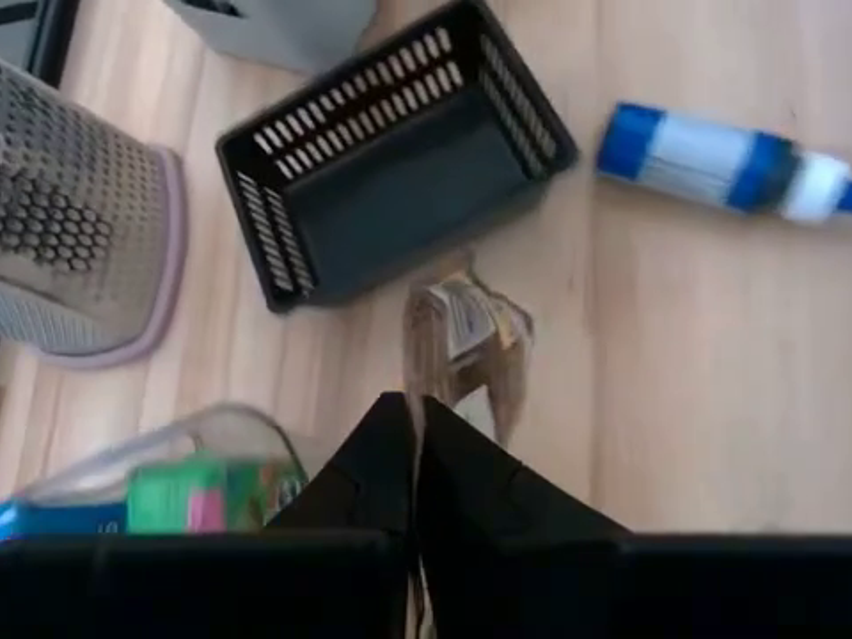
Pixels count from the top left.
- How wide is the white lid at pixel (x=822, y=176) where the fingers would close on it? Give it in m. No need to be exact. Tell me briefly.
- The white lid at pixel (x=822, y=176) is roughly 0.02 m across.
